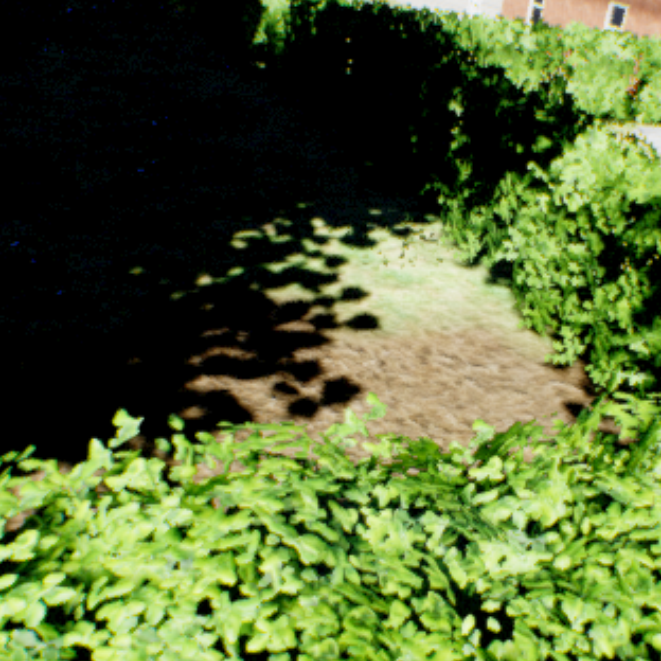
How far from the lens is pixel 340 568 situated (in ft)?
7.41

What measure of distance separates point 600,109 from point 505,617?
17.6 metres

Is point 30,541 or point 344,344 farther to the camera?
point 344,344

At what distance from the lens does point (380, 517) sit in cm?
249

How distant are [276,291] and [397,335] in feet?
5.34

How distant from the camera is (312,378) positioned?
268 inches

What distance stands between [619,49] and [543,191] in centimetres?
1163

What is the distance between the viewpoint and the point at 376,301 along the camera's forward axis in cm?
830

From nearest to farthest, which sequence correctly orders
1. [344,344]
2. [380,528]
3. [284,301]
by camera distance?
[380,528]
[344,344]
[284,301]

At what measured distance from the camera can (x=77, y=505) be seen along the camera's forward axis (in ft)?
7.63

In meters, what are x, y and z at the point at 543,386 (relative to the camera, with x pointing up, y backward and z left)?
(-0.61, -6.94, -2.30)

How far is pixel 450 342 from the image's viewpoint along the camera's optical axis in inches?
299

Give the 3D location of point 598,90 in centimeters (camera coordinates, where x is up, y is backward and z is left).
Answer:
(628, -1736, -712)

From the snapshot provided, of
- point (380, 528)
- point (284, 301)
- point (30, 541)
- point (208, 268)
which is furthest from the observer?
point (208, 268)

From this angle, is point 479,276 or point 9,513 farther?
point 479,276

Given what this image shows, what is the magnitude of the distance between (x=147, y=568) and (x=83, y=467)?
0.42m

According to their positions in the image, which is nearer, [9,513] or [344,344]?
[9,513]

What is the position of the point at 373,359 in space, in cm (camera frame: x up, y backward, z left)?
(-32, -719, -51)

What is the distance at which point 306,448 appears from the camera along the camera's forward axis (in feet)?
7.83

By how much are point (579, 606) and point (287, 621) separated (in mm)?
930

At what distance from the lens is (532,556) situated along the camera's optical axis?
2318 mm

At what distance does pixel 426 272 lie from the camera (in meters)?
9.15

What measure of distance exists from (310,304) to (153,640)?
248 inches
